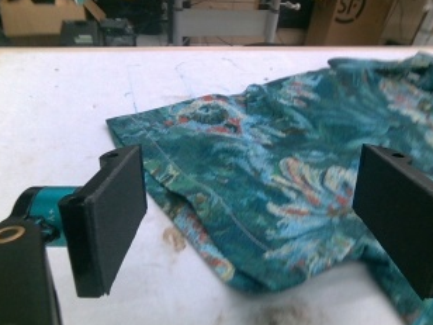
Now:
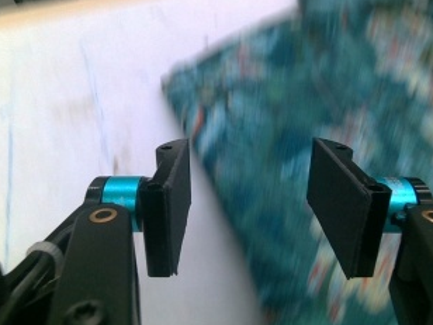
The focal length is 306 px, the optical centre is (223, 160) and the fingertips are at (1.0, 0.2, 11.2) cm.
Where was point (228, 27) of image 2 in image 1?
[281, 74]
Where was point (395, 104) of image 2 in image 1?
[405, 126]
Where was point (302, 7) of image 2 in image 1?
[334, 67]
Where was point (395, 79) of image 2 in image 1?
[402, 114]
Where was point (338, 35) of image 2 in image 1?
[361, 86]
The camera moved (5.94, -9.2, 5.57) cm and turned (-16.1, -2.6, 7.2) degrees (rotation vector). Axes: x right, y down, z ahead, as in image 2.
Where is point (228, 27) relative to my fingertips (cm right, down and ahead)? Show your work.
In image 1: (281, 74)
Lens distortion: small
Without the rotation = (281, 74) rotated by (16.1, 2.6, -7.2) degrees = (286, -40)
Disparity in y = -40 − 27 = -67 px
Pixels from centre = -40 − 160 = -200 px
Depth = (focal length × move down − pixels from centre × move ahead) / disparity = (306 × (-9.2) − (-200) × 5.57) / (-67) = (-2815.2 − (-1114)) / (-67) = -1701.2 / (-67) = 25.4 cm
Right of the camera = (x − centre x) × depth / focal length = (228 − 223) × 25.4 / 306 = 0.4 cm
Down from the camera = (y − centre y) × depth / focal length = (27 − 160) × 25.4 / 306 = -11.0 cm
From the fingertips = (right, down, depth) − fingertips = (0.4, -11.0, 25.4) − (1.0, 0.2, 11.2) = (-0.6, -11.2, 14.2) cm
Would closing now pinch that exact spot? no
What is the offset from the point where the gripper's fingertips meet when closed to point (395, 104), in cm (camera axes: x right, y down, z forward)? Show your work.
In image 1: (405, 126)
Lens distortion: small
Without the rotation = (405, 126) rotated by (16.1, 2.6, -7.2) degrees = (429, 4)
Disparity in y = 4 − 104 = -100 px
Pixels from centre = 4 − 160 = -156 px
Depth = (focal length × move down − pixels from centre × move ahead) / disparity = (306 × (-9.2) − (-156) × 5.57) / (-100) = (-2815.2 − (-868.92)) / (-100) = -1946.28 / (-100) = 19.5 cm
Right of the camera = (x − centre x) × depth / focal length = (395 − 223) × 19.5 / 306 = 11.0 cm
Down from the camera = (y − centre y) × depth / focal length = (104 − 160) × 19.5 / 306 = -3.6 cm
From the fingertips = (right, down, depth) − fingertips = (11.0, -3.6, 19.5) − (1.0, 0.2, 11.2) = (10.0, -3.8, 8.3) cm
Would closing now pinch that exact spot? no
